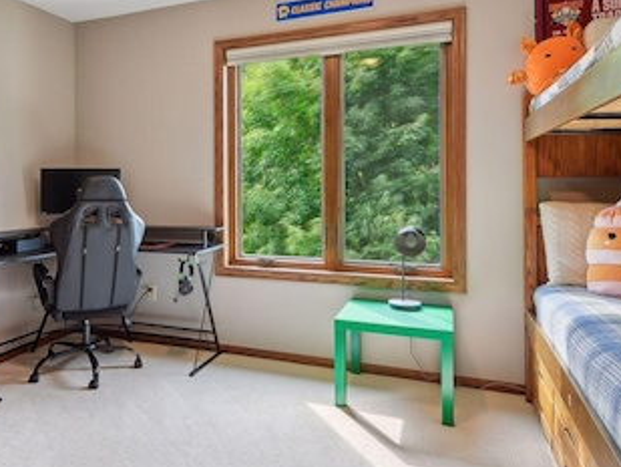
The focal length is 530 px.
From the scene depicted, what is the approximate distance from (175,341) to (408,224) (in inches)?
71.4

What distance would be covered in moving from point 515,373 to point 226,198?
78.9 inches

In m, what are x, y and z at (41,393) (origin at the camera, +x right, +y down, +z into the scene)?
(-1.51, 0.89, 2.77)

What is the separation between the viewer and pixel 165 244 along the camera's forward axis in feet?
11.4

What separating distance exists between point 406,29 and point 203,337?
7.98 feet

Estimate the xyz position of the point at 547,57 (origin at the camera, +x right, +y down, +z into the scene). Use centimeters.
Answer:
(102, -81, 258)

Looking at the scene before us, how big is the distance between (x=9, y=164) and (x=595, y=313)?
10.9 feet

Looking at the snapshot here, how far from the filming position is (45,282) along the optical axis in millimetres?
2959

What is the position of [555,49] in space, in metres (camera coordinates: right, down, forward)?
(1.05, -0.83, 2.56)

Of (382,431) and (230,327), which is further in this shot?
(230,327)

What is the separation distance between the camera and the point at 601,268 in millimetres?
2609

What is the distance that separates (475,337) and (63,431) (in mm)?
2285

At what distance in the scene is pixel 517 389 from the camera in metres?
3.27

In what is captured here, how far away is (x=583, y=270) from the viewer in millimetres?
2866

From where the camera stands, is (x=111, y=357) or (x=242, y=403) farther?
(x=111, y=357)

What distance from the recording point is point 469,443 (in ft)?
8.65

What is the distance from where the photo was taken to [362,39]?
3324mm

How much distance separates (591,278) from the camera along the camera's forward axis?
2.66m

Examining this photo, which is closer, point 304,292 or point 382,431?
point 382,431

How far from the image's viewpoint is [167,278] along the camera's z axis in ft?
12.5

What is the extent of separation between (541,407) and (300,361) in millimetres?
1347
